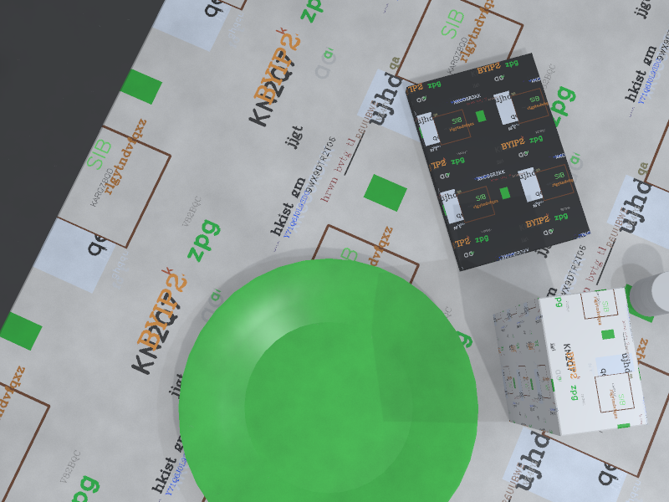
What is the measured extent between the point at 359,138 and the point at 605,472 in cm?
36.4

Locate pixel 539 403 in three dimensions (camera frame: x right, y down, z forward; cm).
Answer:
(15.0, 11.1, 62.6)

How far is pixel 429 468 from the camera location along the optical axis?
2.397ft

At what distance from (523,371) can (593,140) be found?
0.243 metres

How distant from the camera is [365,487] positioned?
0.737 meters

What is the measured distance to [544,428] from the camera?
621 millimetres

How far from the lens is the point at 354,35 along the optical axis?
79.9 cm

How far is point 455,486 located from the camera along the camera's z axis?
719mm

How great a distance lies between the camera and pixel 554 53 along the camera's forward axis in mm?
796

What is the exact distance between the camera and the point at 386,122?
787mm

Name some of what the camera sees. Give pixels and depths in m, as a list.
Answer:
- box [571,363]: 0.584 m
- book [497,161]: 0.766 m

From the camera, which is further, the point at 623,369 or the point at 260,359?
the point at 260,359

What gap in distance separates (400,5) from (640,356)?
1.265 feet

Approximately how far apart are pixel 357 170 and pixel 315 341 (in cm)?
16.0

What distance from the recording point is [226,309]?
0.741 metres

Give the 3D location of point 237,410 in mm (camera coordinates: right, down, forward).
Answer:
(-84, 138, 745)

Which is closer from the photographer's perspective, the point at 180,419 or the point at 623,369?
the point at 623,369

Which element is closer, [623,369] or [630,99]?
[623,369]
